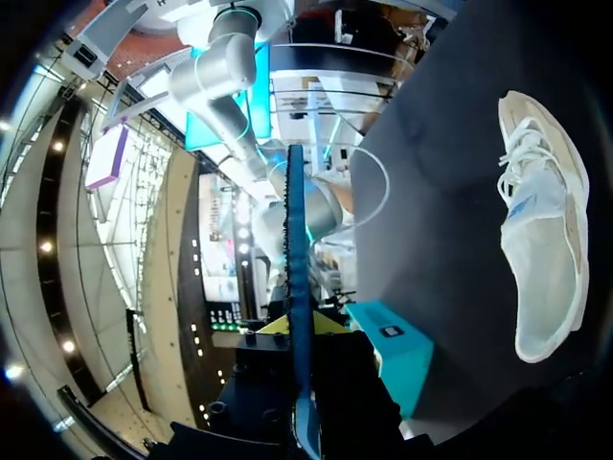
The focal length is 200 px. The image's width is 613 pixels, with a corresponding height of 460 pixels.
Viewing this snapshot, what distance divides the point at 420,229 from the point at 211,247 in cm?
670.2

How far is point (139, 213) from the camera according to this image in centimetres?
381.2

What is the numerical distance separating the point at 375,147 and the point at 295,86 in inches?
105.65

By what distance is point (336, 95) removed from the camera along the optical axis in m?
1.651

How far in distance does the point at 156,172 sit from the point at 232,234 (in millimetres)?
3147

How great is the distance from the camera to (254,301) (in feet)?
21.486

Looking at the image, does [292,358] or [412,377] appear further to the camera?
[412,377]

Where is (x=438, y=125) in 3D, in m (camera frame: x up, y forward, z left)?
(0.225, 0.303, -0.274)

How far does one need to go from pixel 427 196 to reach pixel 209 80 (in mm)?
515

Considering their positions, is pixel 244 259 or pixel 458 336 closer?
pixel 458 336

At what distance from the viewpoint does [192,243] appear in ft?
18.748

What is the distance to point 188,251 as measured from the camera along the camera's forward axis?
18.189ft

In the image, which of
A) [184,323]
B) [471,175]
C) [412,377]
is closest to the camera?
[471,175]

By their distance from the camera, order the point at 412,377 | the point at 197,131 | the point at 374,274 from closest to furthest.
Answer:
1. the point at 412,377
2. the point at 374,274
3. the point at 197,131

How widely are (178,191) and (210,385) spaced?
22.398 ft

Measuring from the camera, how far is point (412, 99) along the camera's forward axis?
14.29 inches

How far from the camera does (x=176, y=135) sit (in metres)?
4.101

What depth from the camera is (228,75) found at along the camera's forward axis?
0.866 feet

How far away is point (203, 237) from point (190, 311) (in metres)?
2.499

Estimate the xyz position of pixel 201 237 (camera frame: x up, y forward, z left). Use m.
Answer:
(-0.081, 6.126, 3.409)

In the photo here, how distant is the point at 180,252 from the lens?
17.158ft

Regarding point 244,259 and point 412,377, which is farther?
point 244,259

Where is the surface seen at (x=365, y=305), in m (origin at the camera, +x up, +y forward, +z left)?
(-0.249, 0.665, -0.215)
